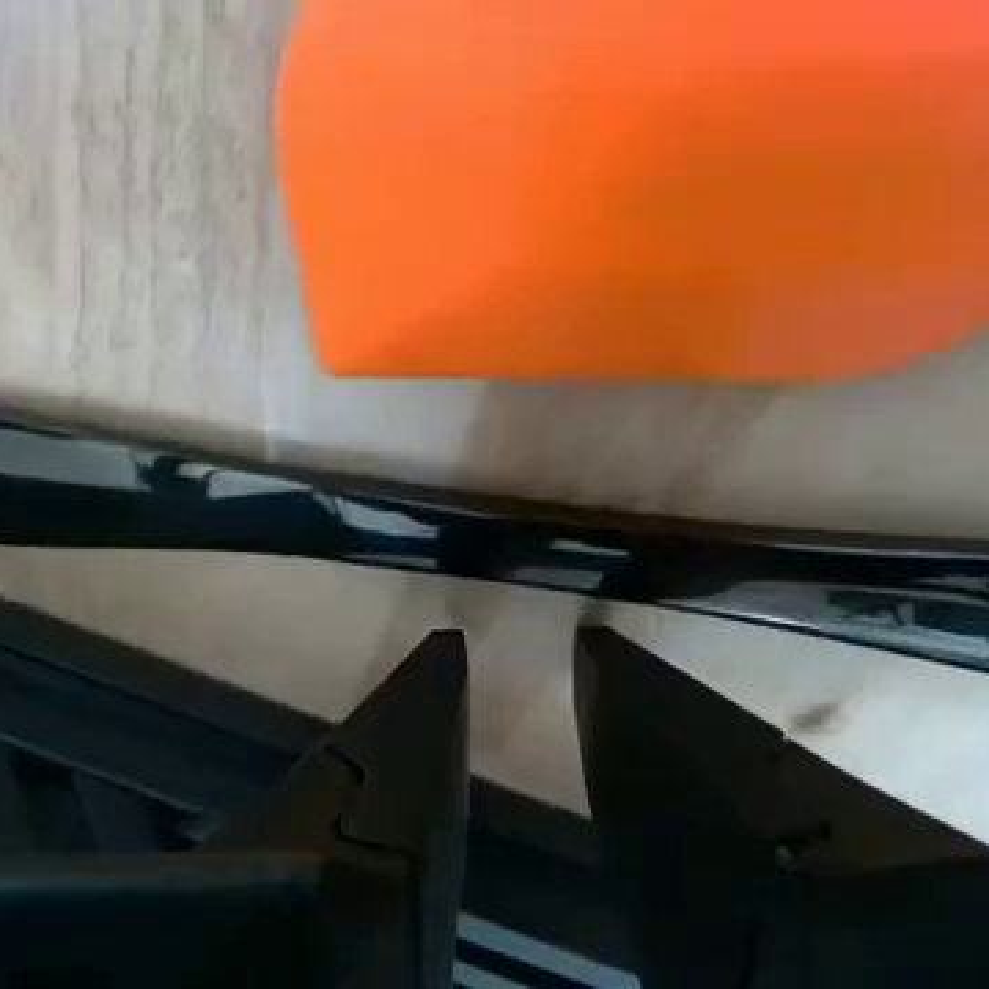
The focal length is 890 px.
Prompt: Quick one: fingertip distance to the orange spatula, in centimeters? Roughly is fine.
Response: 6 centimeters

